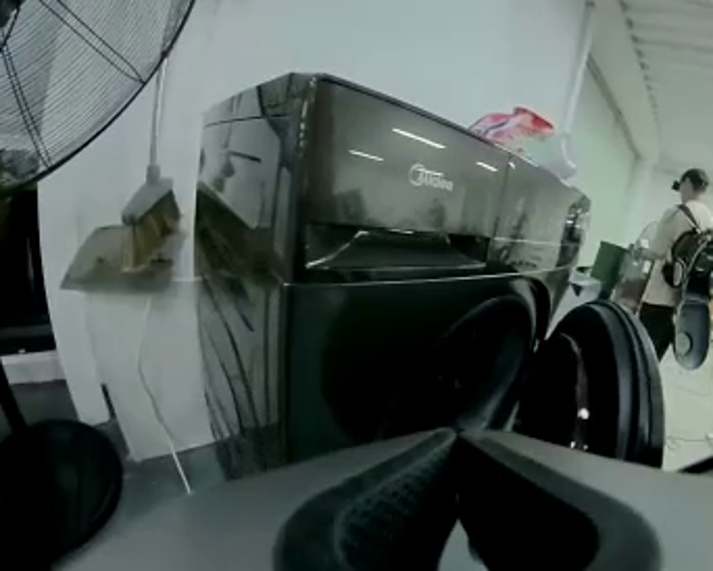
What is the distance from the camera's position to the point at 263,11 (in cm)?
66.2

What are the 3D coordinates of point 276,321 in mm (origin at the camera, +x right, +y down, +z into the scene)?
(-57, 26, 230)

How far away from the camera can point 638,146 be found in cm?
306.0

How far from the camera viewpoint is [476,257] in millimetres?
295

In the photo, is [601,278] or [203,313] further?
[601,278]

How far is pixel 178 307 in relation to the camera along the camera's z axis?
2.269 feet

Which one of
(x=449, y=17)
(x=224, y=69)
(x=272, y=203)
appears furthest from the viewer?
(x=449, y=17)

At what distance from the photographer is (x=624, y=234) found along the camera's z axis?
3689 millimetres

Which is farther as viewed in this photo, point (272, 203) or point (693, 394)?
point (693, 394)

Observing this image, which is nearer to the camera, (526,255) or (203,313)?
(526,255)

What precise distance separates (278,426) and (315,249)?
0.156m

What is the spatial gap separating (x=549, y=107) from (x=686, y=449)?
7.617 feet

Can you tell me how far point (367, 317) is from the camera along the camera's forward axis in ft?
0.818

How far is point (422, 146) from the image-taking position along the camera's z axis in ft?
0.722

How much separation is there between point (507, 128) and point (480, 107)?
3.036 ft

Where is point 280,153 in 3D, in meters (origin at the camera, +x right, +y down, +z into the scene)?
(-0.053, -0.087, 0.207)

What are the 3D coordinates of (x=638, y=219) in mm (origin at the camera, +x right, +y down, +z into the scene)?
(4403, -1082, 3595)

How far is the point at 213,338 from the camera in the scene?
0.484m

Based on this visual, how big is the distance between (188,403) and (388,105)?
0.844 metres

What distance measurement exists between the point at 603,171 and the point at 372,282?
375.6 centimetres

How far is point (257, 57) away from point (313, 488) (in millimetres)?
926

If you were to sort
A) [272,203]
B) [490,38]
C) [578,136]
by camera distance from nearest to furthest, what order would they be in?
1. [272,203]
2. [490,38]
3. [578,136]

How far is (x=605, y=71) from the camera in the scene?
1852 mm
